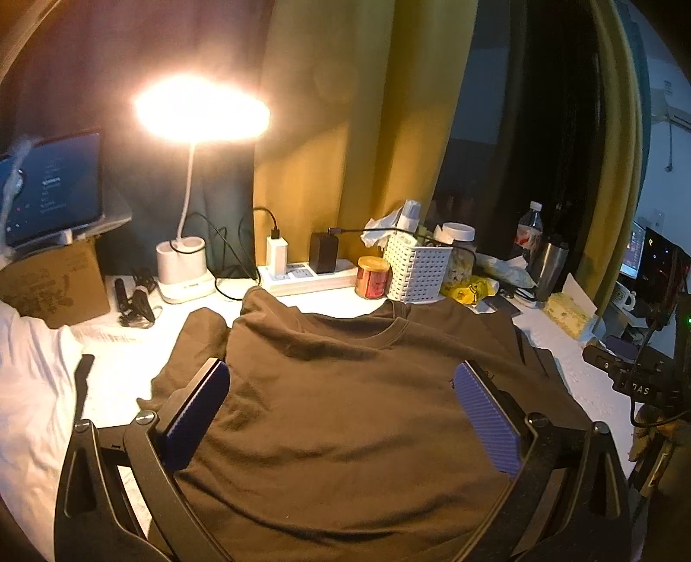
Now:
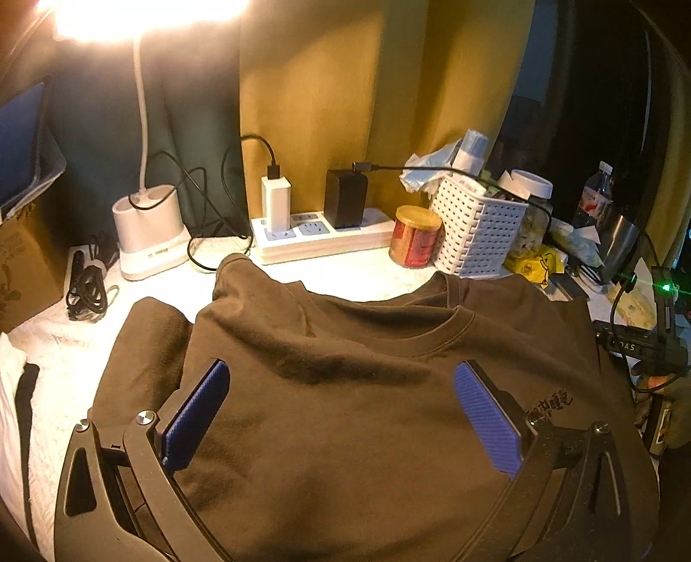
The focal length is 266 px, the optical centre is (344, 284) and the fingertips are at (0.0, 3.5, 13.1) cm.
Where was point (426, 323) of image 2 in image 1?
[378, 328]
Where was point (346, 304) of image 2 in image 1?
[326, 318]
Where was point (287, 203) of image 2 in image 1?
[285, 256]
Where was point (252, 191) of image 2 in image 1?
[260, 247]
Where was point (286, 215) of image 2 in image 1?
[284, 264]
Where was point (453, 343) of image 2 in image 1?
[397, 340]
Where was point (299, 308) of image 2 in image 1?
[296, 320]
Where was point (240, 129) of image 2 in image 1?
[253, 203]
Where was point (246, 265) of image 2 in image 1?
[263, 293]
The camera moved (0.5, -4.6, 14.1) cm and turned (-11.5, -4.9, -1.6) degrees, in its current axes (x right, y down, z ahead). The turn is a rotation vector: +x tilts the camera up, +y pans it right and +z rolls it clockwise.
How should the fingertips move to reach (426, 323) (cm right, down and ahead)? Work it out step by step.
Match in image 1: (378, 328)
Lens distortion: small
With the camera's turn undone = (378, 328) rotated by (11.5, 4.9, 1.6) degrees = (400, 276)
Shift in y = 276 - 323 = -47 px
Pixels from centre = 276 - 284 = -8 px
Depth = (focal length * move down - pixels from centre * move ahead) / shift = (266 * (-4.6) - (-8) * 14.1) / (-47) = (-1223.6 - (-112.8)) / (-47) = -1110.8 / (-47) = 23.6 cm
Right of the camera ~ 7.6 cm
Down from the camera ~ 3.6 cm
From the fingertips = (right, down, depth) - fingertips = (7.6, 3.6, 23.6) - (0.0, 3.5, 13.1) = (7.6, 0.1, 10.5) cm
Between the fingers? no
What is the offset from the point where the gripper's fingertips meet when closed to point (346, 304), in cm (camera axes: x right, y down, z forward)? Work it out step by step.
Match in image 1: (326, 318)
Lens distortion: small
With the camera's turn undone = (326, 318) rotated by (11.5, 4.9, 1.6) degrees = (349, 264)
Shift in y = 264 - 304 = -40 px
Pixels from centre = 264 - 284 = -20 px
Depth = (focal length * move down - pixels from centre * move ahead) / shift = (266 * (-4.6) - (-20) * 14.1) / (-40) = (-1223.6 - (-282)) / (-40) = -941.6 / (-40) = 23.5 cm
Right of the camera = (x - centre x) * depth / focal length = (346 - 344) * 23.5 / 266 = 0.2 cm
Down from the camera = (y - centre y) * depth / focal length = (304 - 284) * 23.5 / 266 = 1.8 cm
From the fingertips = (right, down, depth) - fingertips = (0.2, 1.8, 23.5) - (0.0, 3.5, 13.1) = (0.2, -1.7, 10.4) cm
Between the fingers? no
